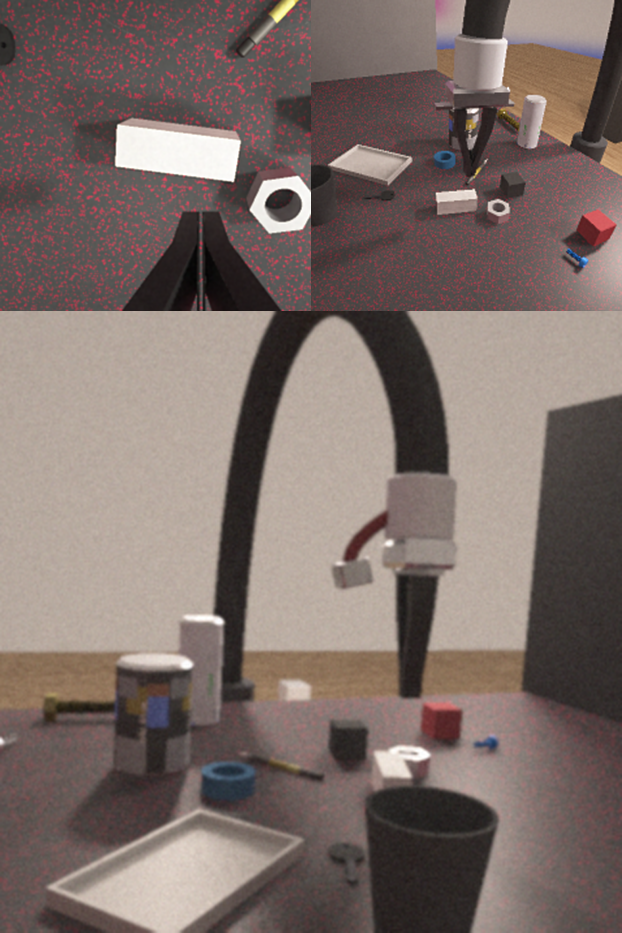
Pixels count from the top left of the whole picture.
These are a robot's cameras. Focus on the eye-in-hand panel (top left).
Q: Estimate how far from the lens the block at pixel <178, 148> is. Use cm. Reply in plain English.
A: From the viewpoint of this photo, the block at pixel <178, 148> is 16.7 centimeters away.
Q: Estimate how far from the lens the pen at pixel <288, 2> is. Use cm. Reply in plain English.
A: From the viewpoint of this photo, the pen at pixel <288, 2> is 15.5 centimeters away.
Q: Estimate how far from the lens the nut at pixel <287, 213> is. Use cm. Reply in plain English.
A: From the viewpoint of this photo, the nut at pixel <287, 213> is 18.5 centimeters away.
